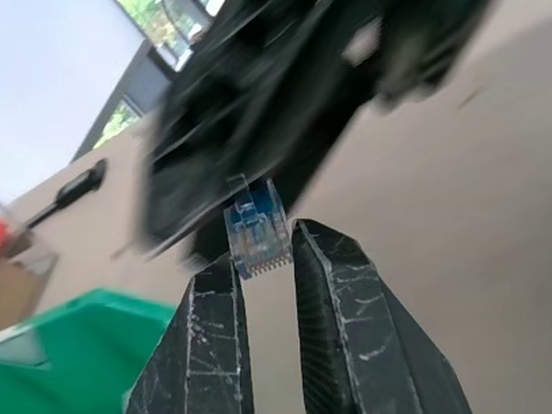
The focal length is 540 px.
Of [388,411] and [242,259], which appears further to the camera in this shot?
[242,259]

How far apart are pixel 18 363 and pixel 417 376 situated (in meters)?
0.294

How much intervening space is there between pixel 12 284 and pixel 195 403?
1.588 feet

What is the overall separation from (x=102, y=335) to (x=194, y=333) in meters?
0.221

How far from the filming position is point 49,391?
304 mm

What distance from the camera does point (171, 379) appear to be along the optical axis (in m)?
0.063

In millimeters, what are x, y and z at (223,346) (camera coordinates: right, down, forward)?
(-7, 17, 65)

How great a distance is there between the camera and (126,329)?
10.27 inches

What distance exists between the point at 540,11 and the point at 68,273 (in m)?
0.423

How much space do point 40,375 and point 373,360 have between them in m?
0.290

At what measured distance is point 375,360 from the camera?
0.207ft

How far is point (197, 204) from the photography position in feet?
0.326

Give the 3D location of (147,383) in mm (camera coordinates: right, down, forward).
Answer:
(-16, 22, 64)

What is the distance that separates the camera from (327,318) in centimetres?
6.9

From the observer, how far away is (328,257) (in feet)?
0.263

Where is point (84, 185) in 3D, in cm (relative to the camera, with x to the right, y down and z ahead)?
(-22.2, -2.6, 60.5)

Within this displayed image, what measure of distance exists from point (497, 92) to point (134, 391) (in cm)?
28.1

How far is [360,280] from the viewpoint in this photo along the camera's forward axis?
0.245 feet

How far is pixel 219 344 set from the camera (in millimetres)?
66
